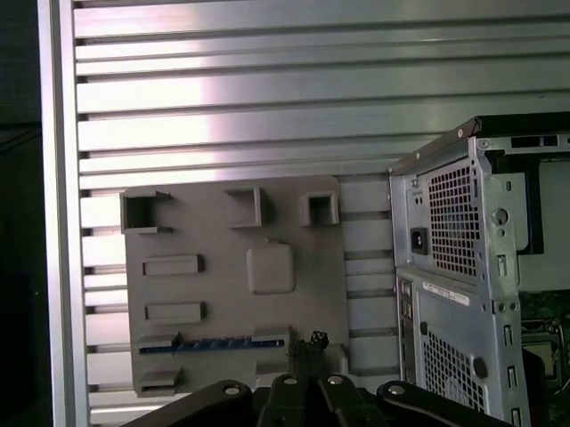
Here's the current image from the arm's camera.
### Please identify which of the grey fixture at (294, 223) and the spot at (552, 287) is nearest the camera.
That's the spot at (552, 287).

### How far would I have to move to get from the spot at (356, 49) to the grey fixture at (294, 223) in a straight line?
Close to 19.4 cm.

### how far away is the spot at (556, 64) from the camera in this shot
I'd estimate 36.7 cm.

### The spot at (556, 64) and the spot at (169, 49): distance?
~40.5 cm

